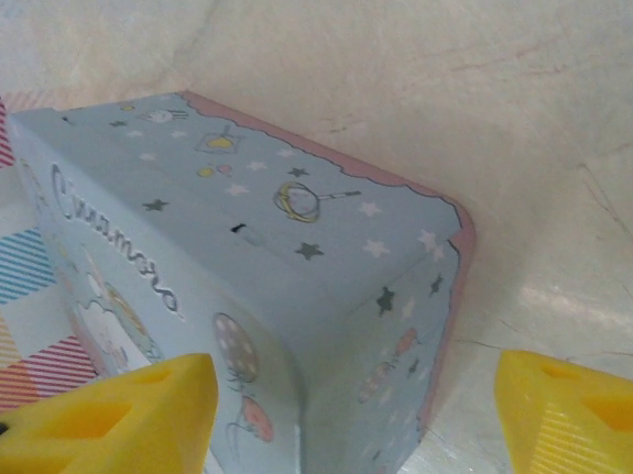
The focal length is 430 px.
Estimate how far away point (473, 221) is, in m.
0.131
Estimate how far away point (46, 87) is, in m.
0.359
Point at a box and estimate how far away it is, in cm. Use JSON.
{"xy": [204, 229], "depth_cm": 10.7}
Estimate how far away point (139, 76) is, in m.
0.242
